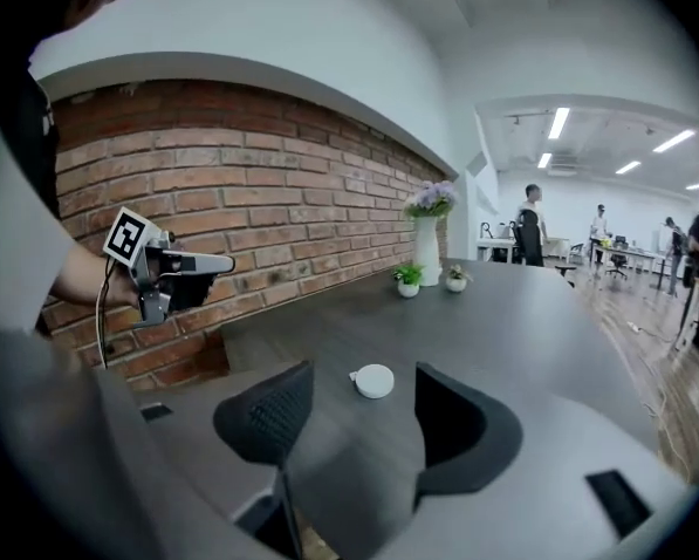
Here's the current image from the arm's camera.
Judging by eye, the spot at pixel x=378, y=299 is 513 mm from the camera.
Judging by eye, the spot at pixel x=237, y=293 is 448 mm from the camera.
Judging by eye, the spot at pixel x=429, y=349 is 272 mm from the camera.
Judging by eye, the spot at pixel x=269, y=263 is 500 mm from the camera.
Judging by eye, the spot at pixel x=235, y=176 is 395 mm from the camera.
Judging by eye, the spot at pixel x=505, y=199 is 3600 mm from the camera.
